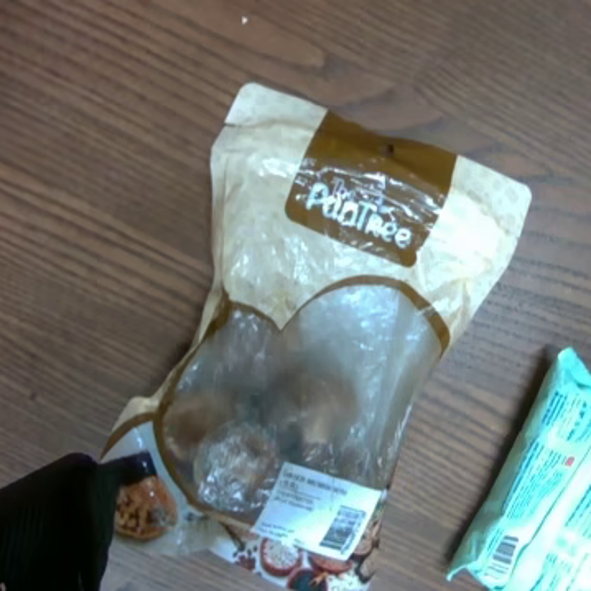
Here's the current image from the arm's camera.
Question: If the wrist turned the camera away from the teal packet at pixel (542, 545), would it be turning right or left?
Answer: left

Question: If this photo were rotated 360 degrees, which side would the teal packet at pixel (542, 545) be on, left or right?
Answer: right

